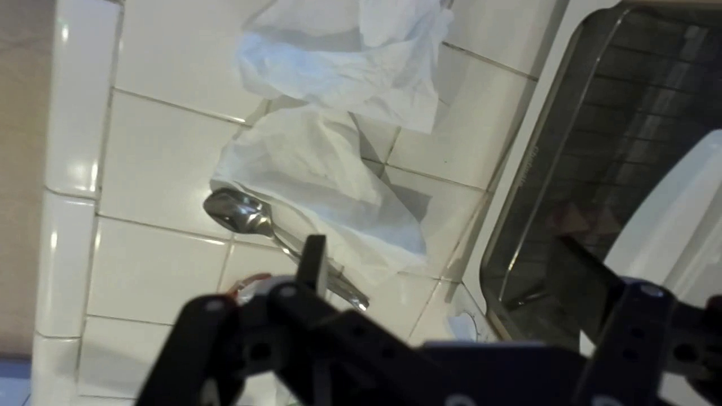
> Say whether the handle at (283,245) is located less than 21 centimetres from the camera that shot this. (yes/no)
no
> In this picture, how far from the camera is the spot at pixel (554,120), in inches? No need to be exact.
roughly 13 inches
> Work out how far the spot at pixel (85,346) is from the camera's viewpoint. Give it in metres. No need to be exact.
roughly 0.41 metres
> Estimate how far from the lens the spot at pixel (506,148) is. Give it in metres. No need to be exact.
roughly 0.39 metres
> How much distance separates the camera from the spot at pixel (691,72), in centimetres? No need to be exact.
roughly 32 centimetres
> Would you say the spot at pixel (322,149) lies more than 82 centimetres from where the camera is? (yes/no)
no
